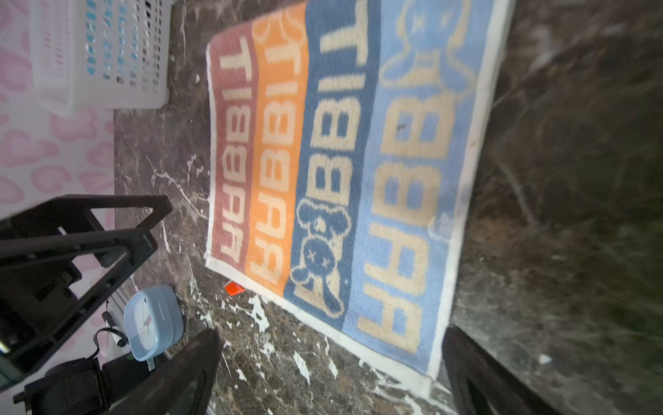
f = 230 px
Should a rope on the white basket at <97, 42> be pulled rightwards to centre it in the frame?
yes
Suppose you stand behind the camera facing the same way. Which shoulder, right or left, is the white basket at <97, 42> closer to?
left
